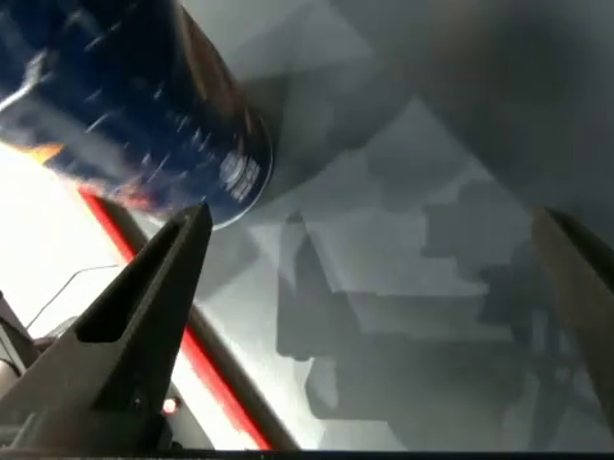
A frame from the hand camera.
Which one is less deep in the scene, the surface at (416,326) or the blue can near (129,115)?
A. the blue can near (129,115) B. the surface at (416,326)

A. the blue can near (129,115)

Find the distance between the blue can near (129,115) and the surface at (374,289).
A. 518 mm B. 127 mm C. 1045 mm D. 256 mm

B. 127 mm

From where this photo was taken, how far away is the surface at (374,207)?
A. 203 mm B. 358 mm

A. 203 mm

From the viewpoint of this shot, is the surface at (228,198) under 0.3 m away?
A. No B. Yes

B. Yes

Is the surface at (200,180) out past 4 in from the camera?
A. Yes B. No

A. Yes

